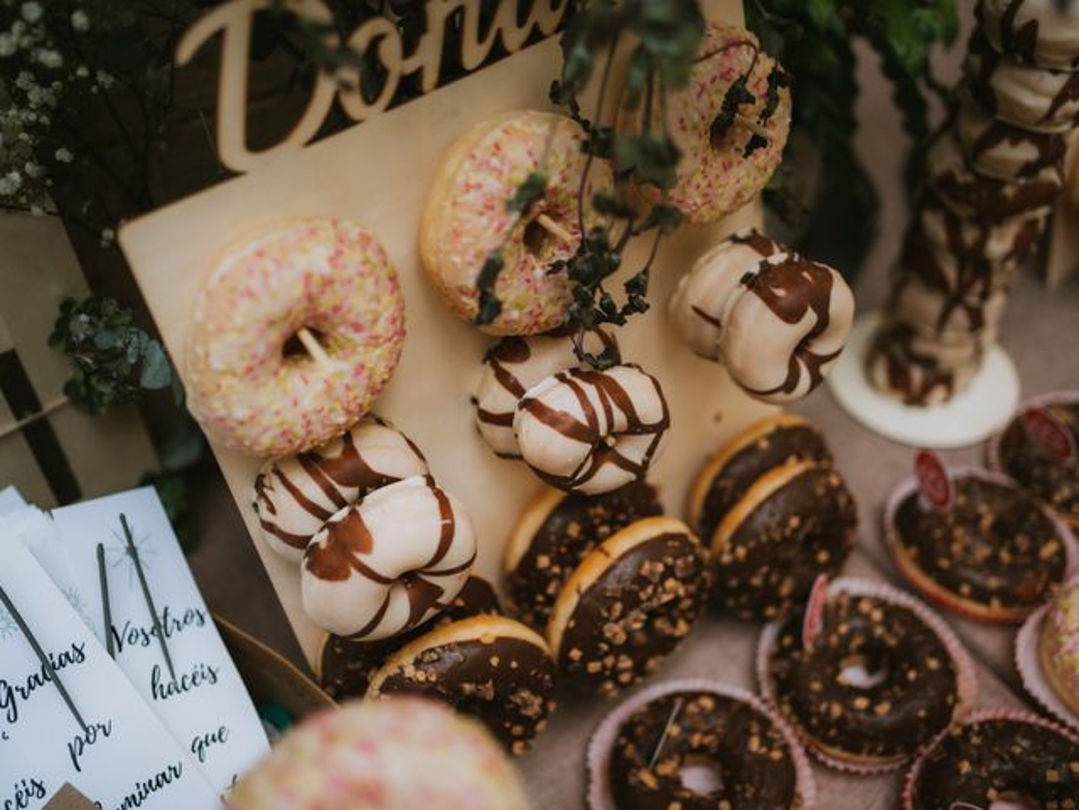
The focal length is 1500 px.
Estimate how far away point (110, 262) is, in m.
0.652
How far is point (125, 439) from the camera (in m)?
0.679
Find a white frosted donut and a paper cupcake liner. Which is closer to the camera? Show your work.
White frosted donut: pixel (272, 319), depth ≈ 51.0 cm
Paper cupcake liner: pixel (892, 598), depth ≈ 68.3 cm
Comparison: 51.0 < 68.3
Closer to the camera: white frosted donut
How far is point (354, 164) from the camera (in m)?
0.536
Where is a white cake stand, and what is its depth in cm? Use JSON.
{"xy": [924, 419], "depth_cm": 76.9}
